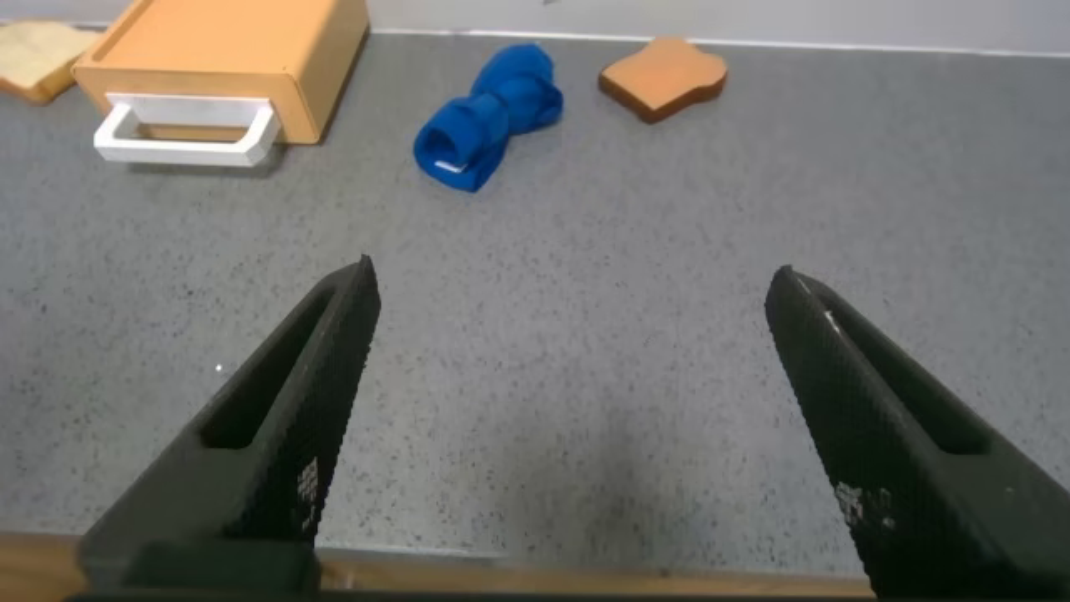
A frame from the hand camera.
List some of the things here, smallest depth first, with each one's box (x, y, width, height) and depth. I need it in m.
blue cloth: [413, 43, 150, 149]; 0.458 m
orange wooden drawer box: [74, 0, 294, 144]; 0.478 m
toy bread slice: [599, 38, 128, 86]; 0.549 m
toy bread slice: [0, 22, 99, 82]; 0.567 m

